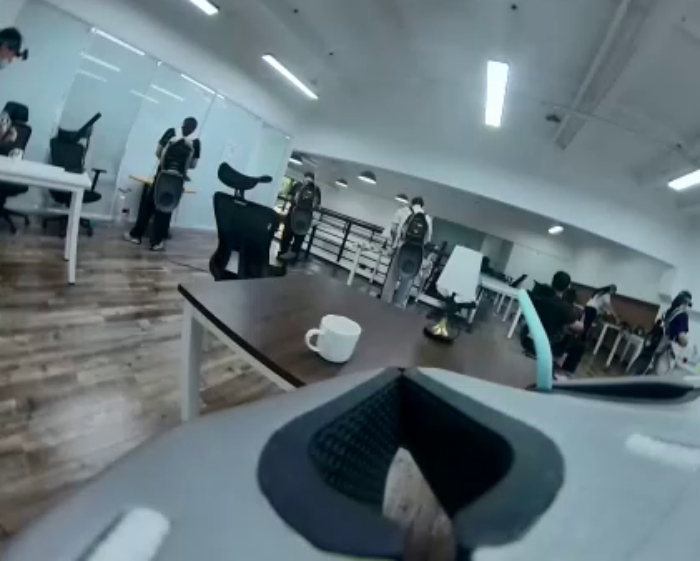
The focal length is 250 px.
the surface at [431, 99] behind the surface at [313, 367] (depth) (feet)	9.3
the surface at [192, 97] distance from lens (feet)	9.8
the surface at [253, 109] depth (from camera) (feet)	12.5
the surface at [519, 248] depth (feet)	13.1
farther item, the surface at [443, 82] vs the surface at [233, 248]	surface at [443, 82]
